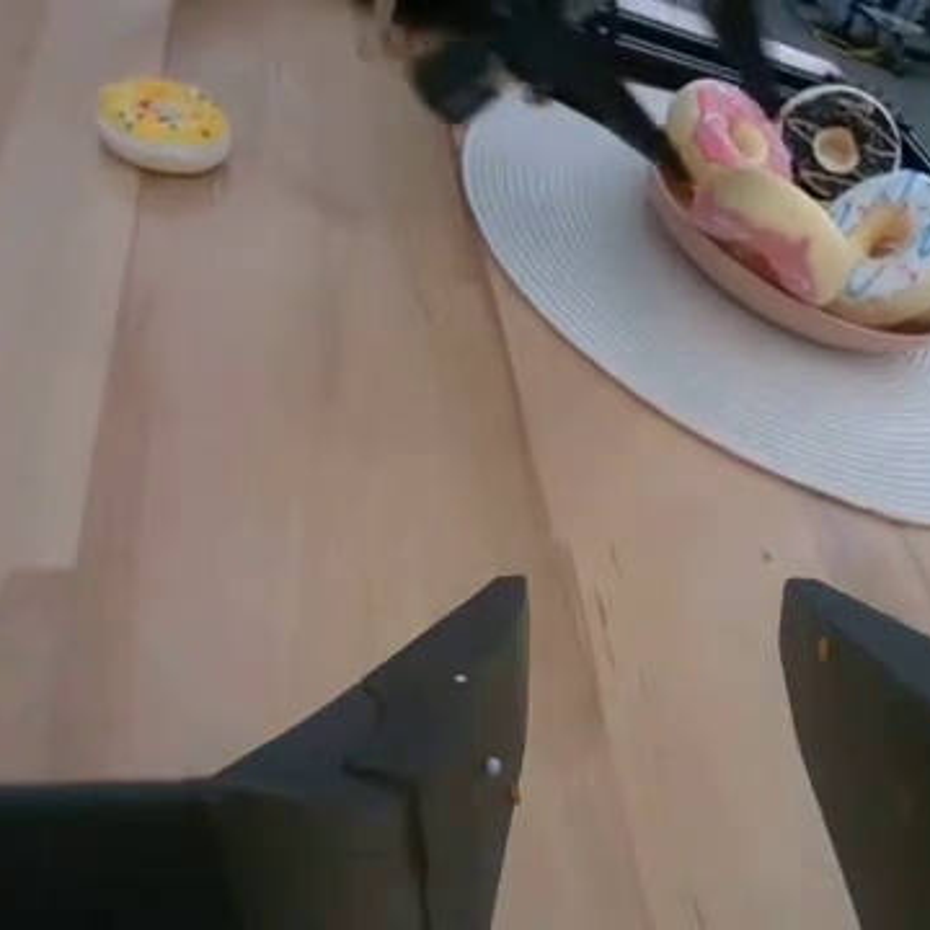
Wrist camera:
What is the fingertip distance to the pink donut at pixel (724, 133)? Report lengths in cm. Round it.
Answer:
38 cm.
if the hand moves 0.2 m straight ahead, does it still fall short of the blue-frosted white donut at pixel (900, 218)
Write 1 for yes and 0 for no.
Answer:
1
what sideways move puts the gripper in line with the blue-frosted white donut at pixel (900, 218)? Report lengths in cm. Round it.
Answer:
Right by 14 cm.
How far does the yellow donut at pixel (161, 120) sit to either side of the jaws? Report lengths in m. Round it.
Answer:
Left by 0.18 m.
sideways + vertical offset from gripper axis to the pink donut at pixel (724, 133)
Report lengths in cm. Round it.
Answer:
Right by 6 cm / up by 7 cm.
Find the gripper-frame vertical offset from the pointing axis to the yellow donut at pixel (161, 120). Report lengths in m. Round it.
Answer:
Up by 0.07 m.
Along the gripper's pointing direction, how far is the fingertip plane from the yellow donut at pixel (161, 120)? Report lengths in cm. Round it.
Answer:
25 cm.
